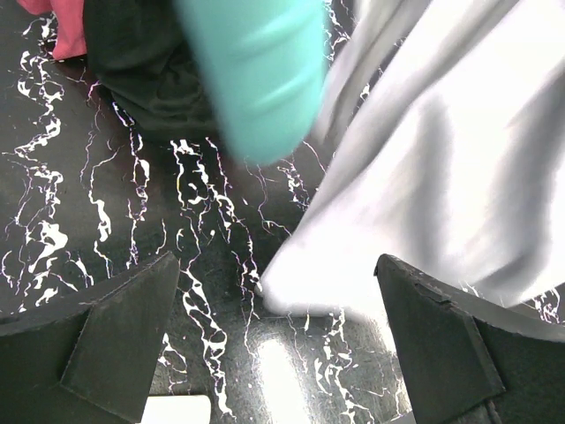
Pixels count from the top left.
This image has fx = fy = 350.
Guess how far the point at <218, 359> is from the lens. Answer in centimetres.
36.1 cm
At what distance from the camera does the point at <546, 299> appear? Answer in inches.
18.9 in
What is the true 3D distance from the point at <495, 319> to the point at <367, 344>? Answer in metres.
0.351 m
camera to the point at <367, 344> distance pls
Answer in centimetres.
40.1 cm
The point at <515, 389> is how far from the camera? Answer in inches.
2.5 in
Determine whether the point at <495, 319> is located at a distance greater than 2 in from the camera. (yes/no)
yes
